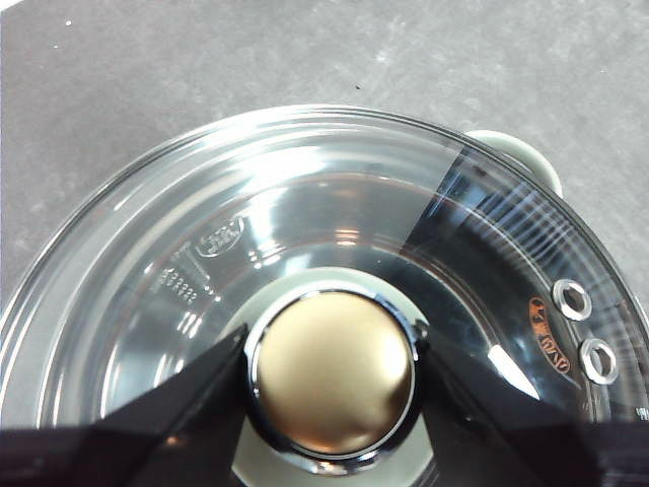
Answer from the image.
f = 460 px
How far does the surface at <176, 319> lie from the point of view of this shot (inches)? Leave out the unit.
7.1
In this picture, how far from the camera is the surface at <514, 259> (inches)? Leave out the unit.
7.1
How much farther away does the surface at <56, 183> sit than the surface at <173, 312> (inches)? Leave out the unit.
7.4
